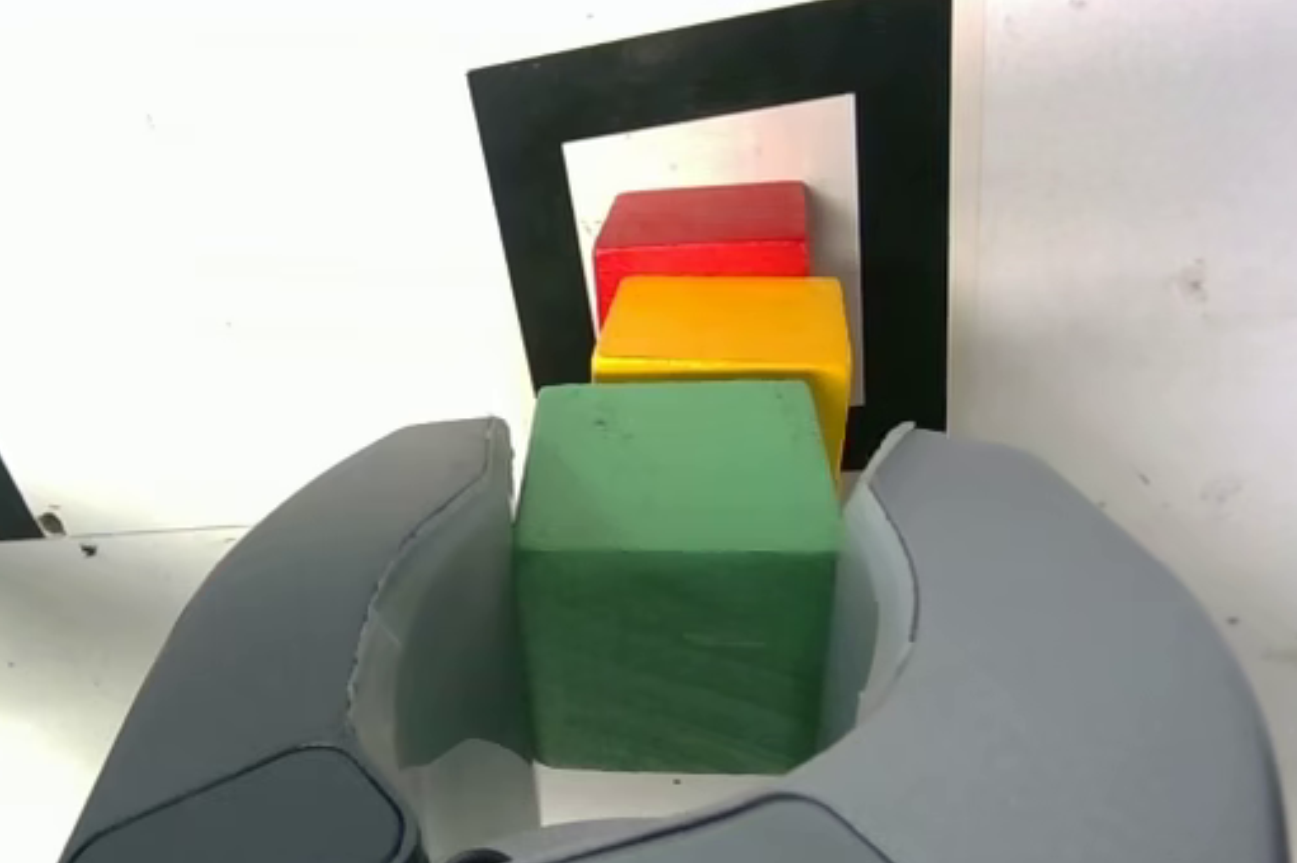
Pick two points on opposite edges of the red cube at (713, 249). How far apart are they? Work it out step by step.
Actual size ~ 3.9 cm
Edge pixels: (595, 259), (807, 242)
Size in pixels = sqrt((807 - 595)**2 + (259 - 242)**2) = 213 px
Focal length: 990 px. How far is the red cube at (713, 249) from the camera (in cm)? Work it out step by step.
Depth = focal length * actual size / size in pixels = 990 * 3.9 / 213 = 18.1 cm
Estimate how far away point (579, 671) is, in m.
0.12
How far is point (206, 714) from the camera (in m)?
0.08
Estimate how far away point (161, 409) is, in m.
0.28
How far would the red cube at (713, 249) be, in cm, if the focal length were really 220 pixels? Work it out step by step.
Depth = focal length * actual size / size in pixels = 220 * 3.9 / 213 = 4.0 cm
